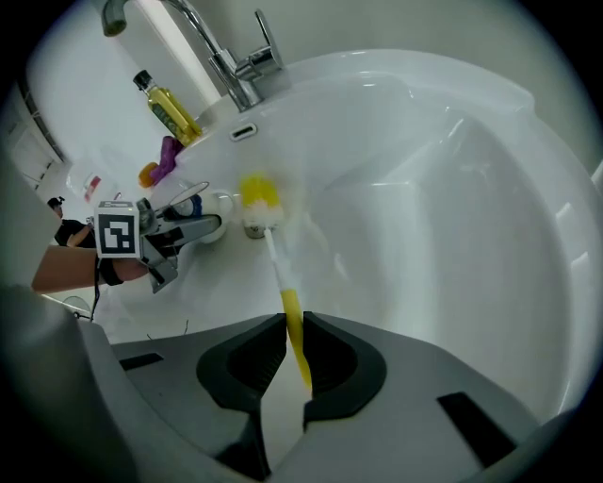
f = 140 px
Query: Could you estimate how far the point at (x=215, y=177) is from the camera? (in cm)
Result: 26.4 cm.
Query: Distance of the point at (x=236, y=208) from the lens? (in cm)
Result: 26.0 cm.
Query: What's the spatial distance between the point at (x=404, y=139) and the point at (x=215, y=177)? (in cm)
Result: 33.8 cm.
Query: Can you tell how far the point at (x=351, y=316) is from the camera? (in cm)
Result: 14.7 cm.
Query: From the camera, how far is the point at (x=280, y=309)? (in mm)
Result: 177 mm.
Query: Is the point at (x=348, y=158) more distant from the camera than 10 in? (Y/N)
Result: N.
